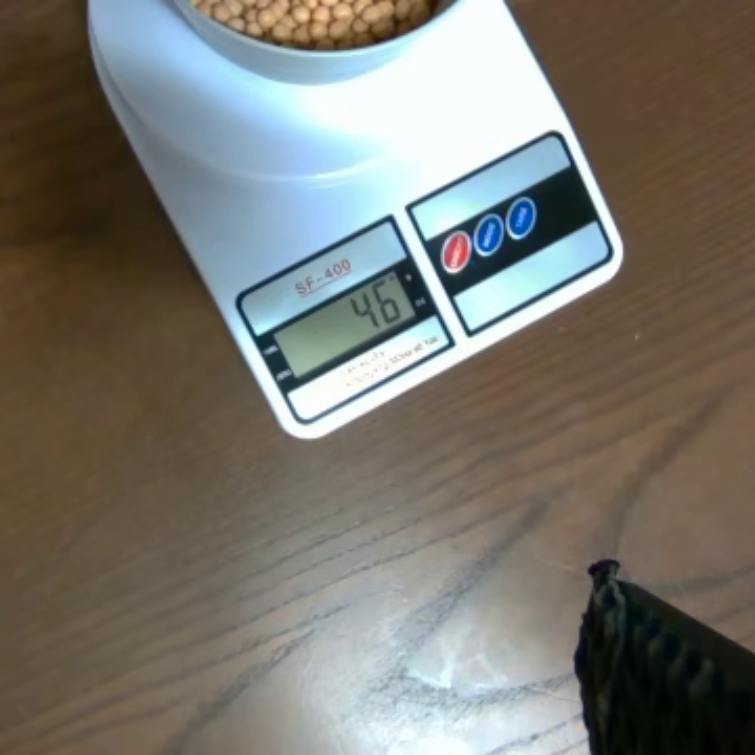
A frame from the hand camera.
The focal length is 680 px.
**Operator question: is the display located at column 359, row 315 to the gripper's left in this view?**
No

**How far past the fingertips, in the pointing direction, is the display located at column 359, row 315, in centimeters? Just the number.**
17.1

